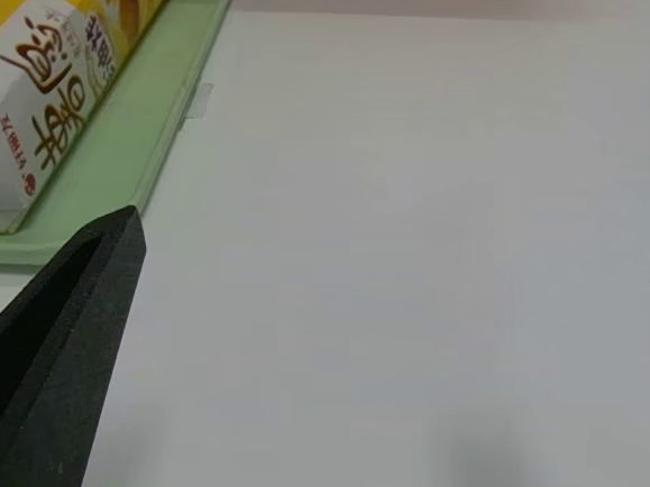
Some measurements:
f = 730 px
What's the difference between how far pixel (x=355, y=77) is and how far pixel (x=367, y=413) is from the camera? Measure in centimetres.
15.0 cm

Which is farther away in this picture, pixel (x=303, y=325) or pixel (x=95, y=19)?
pixel (x=95, y=19)

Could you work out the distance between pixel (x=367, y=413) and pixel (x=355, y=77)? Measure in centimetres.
20.2 cm

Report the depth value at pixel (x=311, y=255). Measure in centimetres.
27.0 cm

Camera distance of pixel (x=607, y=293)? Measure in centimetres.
25.6 cm

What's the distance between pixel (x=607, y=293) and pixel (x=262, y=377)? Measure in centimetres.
12.6 cm

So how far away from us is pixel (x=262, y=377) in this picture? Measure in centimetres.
22.9 cm

